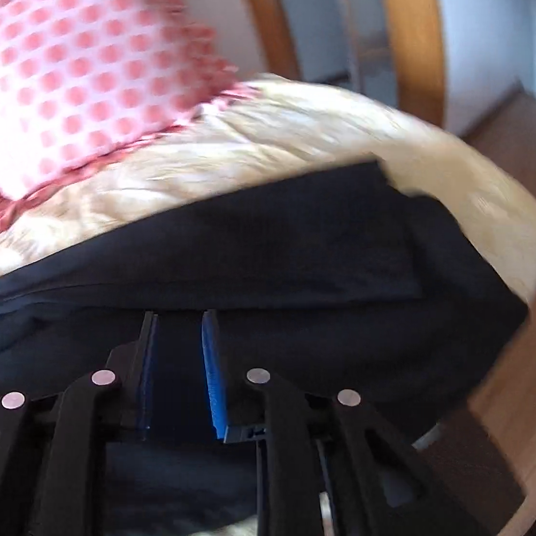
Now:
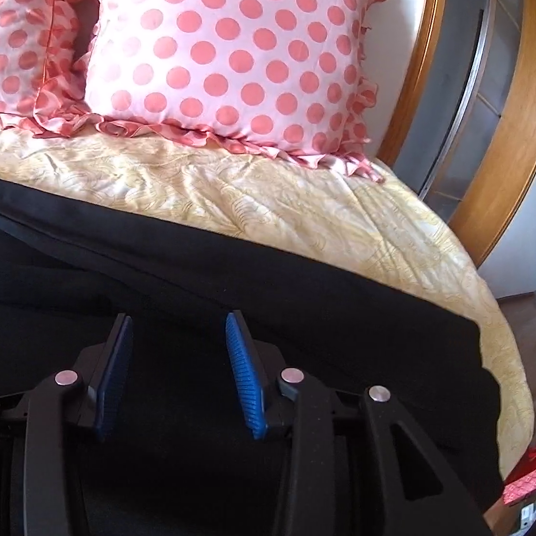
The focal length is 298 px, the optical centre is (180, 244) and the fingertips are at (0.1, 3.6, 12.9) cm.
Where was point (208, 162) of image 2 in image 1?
[99, 182]
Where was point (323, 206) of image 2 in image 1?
[192, 155]
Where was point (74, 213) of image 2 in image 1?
[17, 278]
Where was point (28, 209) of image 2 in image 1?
out of view
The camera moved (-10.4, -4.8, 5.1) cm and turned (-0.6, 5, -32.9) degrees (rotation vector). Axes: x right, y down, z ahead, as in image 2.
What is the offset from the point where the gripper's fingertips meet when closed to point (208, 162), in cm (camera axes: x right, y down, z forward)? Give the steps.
Match in image 1: (99, 182)
Lens distortion: small
Corrected for the turn = (99, 182) rotated by (0.6, -5, 32.9) degrees = (121, 135)
Parallax in x = 121 - 208 = -87 px
Pixels from centre = 121 - 180 = -59 px
Depth = (focal length * move right - pixels from centre * move ahead) / parallax = (298 * (-10.4) - (-59) * 5.1) / (-87) = (-3099.2 - (-300.9)) / (-87) = -2798.3 / (-87) = 32.2 cm
Right of the camera ≈ 3.1 cm
Down from the camera ≈ -9.2 cm
Offset = (right, down, depth) - fingertips = (3.1, -9.2, 32.2) - (0.1, 3.6, 12.9) = (3.0, -12.8, 19.3) cm
Would closing now pinch that exact spot? no
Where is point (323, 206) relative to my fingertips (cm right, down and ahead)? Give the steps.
Match in image 1: (192, 155)
Lens distortion: too large to triangulate
Depth by eye ≈ 27.9 cm
Right of the camera ≈ 14.7 cm
Down from the camera ≈ -3.9 cm
Offset = (right, down, depth) - fingertips = (14.7, -3.9, 27.9) - (0.1, 3.6, 12.9) = (14.6, -7.5, 15.0) cm
Would closing now pinch that exact spot? no
